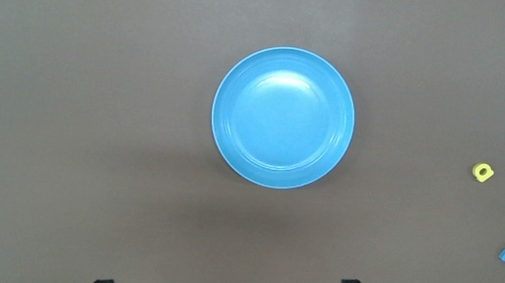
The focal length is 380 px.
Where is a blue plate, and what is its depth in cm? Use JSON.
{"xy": [284, 109], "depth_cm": 54.1}
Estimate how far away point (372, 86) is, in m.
0.543
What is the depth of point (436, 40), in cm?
53.3
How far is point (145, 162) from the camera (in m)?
0.560
